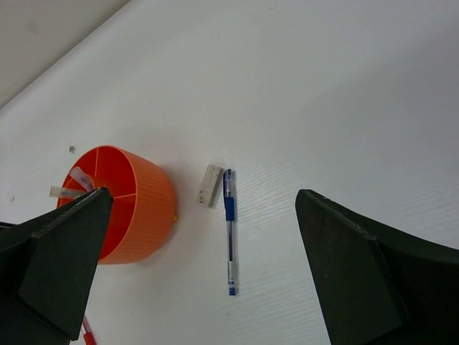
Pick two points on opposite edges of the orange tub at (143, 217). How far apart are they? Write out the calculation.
Real size: about 14.6 cm
Edges: (115, 147), (144, 258)
Apparent size = sqrt((144 - 115)^2 + (258 - 147)^2) = 115 px
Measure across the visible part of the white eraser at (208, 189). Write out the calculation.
Real size: about 5.3 cm
Edges: (204, 205), (215, 165)
Apparent size = sqrt((215 - 204)^2 + (205 - 165)^2) = 41 px
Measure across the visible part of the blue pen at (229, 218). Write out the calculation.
Real size: about 14.7 cm
Edges: (227, 169), (234, 294)
Apparent size = sqrt((234 - 227)^2 + (294 - 169)^2) = 125 px
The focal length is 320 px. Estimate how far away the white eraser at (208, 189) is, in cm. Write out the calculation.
Depth = focal length * real size / apparent size = 320 * 5.3 / 41 = 41.4 cm
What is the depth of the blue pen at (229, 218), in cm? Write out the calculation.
Depth = focal length * real size / apparent size = 320 * 14.7 / 125 = 37.6 cm
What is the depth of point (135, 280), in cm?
43.6
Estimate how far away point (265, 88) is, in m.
0.413
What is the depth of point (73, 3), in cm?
63.1
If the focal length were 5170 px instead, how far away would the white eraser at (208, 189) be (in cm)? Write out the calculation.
Depth = focal length * real size / apparent size = 5170 * 5.3 / 41 = 668.3 cm
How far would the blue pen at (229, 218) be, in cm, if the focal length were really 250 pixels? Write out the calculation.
Depth = focal length * real size / apparent size = 250 * 14.7 / 125 = 29.4 cm
